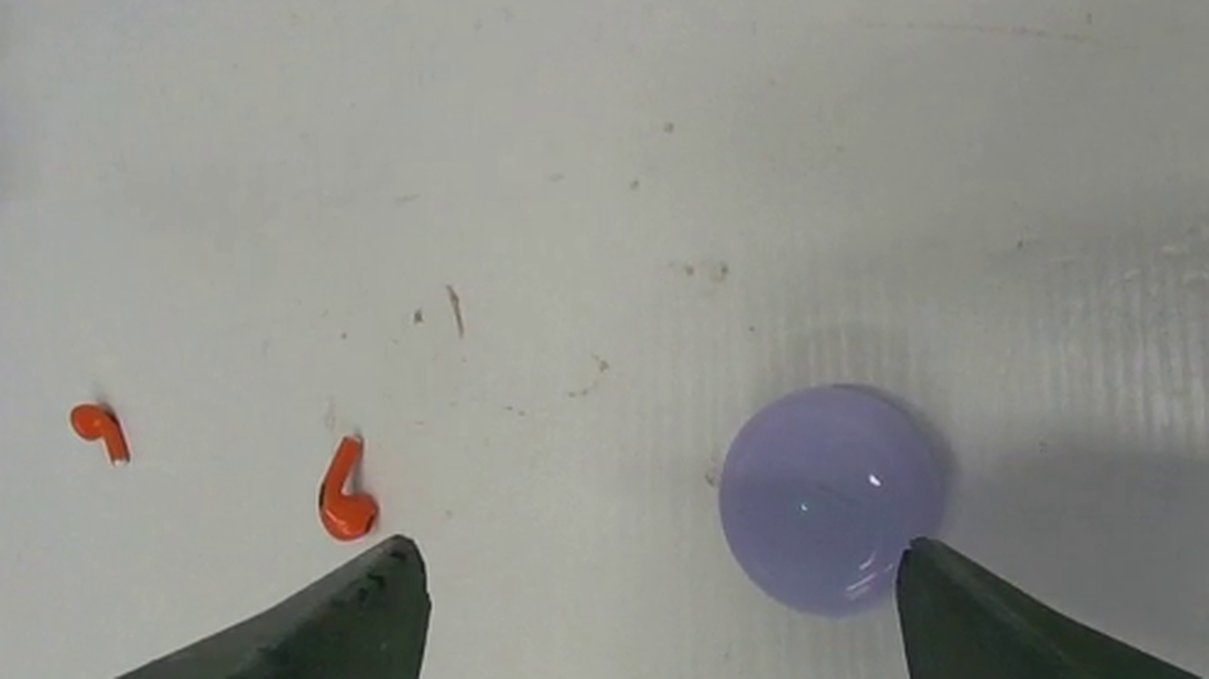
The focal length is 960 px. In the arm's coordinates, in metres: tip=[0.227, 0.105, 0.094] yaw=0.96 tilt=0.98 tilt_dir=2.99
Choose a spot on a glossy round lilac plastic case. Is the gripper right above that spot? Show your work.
Glossy round lilac plastic case: at (832, 498)
Where the gripper would land: (824, 519)
Gap right in the picture ≈ 0.001 m
Gap up in the picture ≈ 0.004 m
Picture right, in the arm's axes = (cos(yaw), sin(yaw)) = (cos(0.96), sin(0.96)) = (0.574, 0.819)
Picture up, in the arm's axes = (-sin(yaw), cos(yaw)) = (-0.819, 0.574)
Move = gap right × picture right + gap up × picture up = 0.001 × (0.574, 0.819) + 0.004 × (-0.819, 0.574) = (-0.003, 0.003) m
Goal = tip + move = (0.227, 0.105) + (-0.003, 0.003) = (0.224, 0.108) m
Distance to move = √((-0.003)² + 0.003²) = 0.004 m
Lined up (within 0.02 m)? 0.004 < 0.02, so yes
